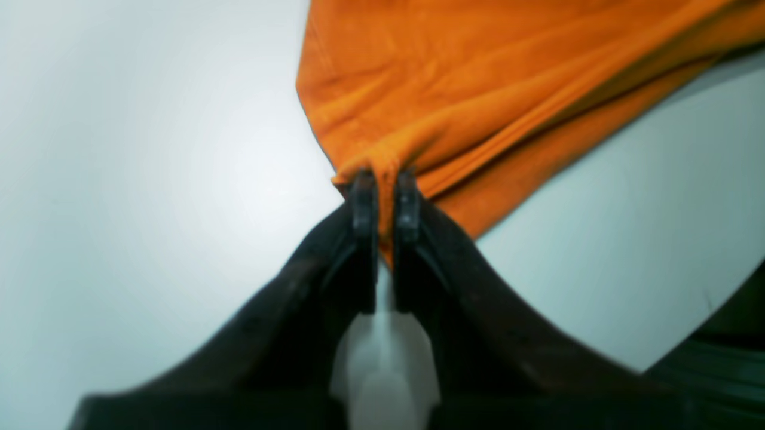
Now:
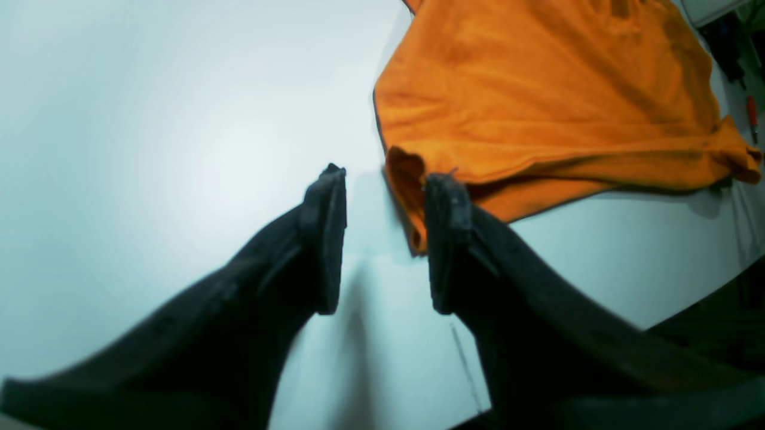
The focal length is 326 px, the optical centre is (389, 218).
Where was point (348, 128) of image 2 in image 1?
[275, 155]
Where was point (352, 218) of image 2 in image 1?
hidden
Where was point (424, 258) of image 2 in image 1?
hidden
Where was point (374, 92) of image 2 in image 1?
[298, 91]
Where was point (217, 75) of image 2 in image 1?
[98, 155]
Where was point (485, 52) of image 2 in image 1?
out of view
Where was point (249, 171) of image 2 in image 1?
[170, 256]
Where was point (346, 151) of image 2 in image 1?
[281, 186]
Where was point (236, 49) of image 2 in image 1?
[110, 111]
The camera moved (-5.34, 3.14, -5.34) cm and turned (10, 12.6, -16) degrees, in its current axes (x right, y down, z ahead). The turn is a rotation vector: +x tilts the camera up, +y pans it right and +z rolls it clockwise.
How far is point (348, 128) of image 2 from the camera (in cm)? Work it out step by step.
In image 1: (275, 155)
Lens distortion: small
Without the rotation = (275, 155) rotated by (-10, -12.6, 16) degrees = (208, 167)
Shift in x = 208 − 348 = -140 px
Pixels from centre = 208 − 389 = -181 px
Depth = (focal length × move right − pixels from centre × move ahead) / shift = (326 × (-5.34) − (-181) × (-5.34)) / (-140) = (-1740.84 − 966.54) / (-140) = -2707.38 / (-140) = 19.3 cm
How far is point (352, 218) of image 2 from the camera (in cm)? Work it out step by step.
In image 1: hidden, so can't triangulate
Estimated depth ≈ 18.4 cm
